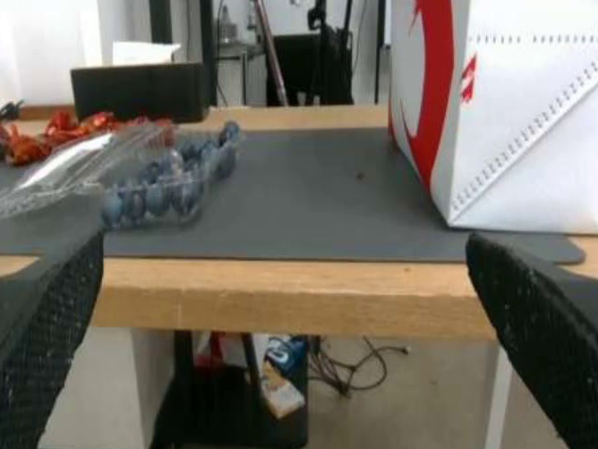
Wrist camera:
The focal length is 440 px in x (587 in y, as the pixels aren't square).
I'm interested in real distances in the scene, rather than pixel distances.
(1) Judging from the image, how far is pixel x=195, y=38 from pixel x=166, y=61?
Solution: approx 64.3 centimetres
(2) Do you think pixel x=168, y=21 or pixel x=363, y=437 is closer to the camera?
Solution: Pretty sure it's pixel x=168, y=21.
(3) Between pixel x=195, y=38 and pixel x=82, y=299, which is further from where the shot was taken?
Solution: Pixel x=195, y=38 is the more distant one.
(4) From pixel x=120, y=67, how far is pixel x=168, y=21?
Solution: Best guess: 32.3 centimetres.
(5) Is the camera closer to pixel x=362, y=261 than to pixel x=120, y=67? (Y/N)
Solution: Y
(6) distance camera pixel x=166, y=61
Solution: Estimated at 74.0 centimetres.
(7) What's the 3D distance pixel x=363, y=437 to pixel x=362, y=261?
Solution: Around 111.4 centimetres.
